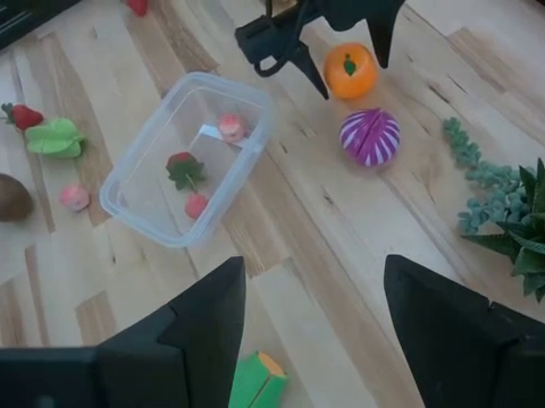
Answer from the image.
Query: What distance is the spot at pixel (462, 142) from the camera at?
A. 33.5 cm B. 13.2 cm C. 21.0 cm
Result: A. 33.5 cm
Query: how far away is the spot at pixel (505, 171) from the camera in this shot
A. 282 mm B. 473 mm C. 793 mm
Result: A. 282 mm
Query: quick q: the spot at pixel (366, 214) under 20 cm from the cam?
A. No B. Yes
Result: A. No
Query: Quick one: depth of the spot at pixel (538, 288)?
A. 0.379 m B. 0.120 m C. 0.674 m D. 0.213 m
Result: D. 0.213 m
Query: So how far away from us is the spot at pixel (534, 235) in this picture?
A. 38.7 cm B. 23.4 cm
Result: B. 23.4 cm
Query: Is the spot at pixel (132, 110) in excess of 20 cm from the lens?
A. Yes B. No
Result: A. Yes
